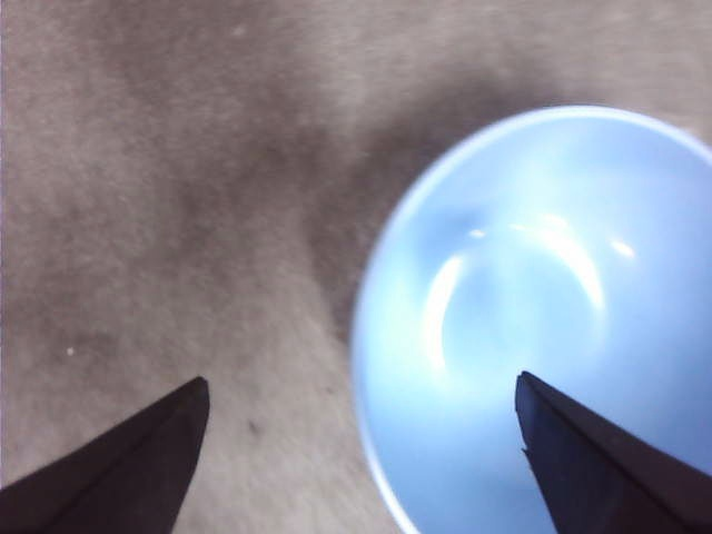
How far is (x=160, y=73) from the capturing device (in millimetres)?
170

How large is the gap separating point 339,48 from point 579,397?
0.498ft

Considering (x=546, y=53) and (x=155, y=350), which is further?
(x=546, y=53)

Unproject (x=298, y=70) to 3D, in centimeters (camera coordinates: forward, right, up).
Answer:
(17.9, -2.3, 7.0)

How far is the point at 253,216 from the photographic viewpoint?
0.574 feet

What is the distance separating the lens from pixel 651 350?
0.177m

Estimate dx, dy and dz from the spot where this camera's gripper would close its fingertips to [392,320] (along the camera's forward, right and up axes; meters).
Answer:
(0.038, 0.008, 0.013)

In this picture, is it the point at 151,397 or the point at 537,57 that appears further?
the point at 537,57

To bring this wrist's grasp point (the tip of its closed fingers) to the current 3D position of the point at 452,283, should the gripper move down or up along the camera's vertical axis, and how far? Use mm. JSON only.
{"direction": "up", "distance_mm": 24}

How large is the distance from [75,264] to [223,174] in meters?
0.055

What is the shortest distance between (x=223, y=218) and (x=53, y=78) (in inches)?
2.73

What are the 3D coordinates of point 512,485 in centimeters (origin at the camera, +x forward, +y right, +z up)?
(16.6, 4.8, -7.1)

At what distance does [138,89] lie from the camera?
169mm

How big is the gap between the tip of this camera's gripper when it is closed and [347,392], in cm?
5.9

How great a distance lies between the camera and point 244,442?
0.567ft

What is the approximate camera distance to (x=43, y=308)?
0.162 meters

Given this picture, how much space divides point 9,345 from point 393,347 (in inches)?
4.79

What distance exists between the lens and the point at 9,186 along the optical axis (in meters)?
0.161

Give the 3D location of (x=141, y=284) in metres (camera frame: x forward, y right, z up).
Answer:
(0.168, -0.074, -0.005)

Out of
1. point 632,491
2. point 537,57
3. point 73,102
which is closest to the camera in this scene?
point 632,491

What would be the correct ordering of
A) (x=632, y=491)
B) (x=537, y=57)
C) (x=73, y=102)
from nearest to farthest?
(x=632, y=491) → (x=73, y=102) → (x=537, y=57)

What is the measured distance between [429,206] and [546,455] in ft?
0.226

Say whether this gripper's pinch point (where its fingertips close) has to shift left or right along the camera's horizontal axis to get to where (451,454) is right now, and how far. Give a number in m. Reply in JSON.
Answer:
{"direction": "right", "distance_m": 0.027}

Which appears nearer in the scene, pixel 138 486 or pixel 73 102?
pixel 138 486

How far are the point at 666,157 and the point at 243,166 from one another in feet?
0.438

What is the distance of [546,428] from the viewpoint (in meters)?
0.103

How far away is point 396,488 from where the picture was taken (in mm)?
126
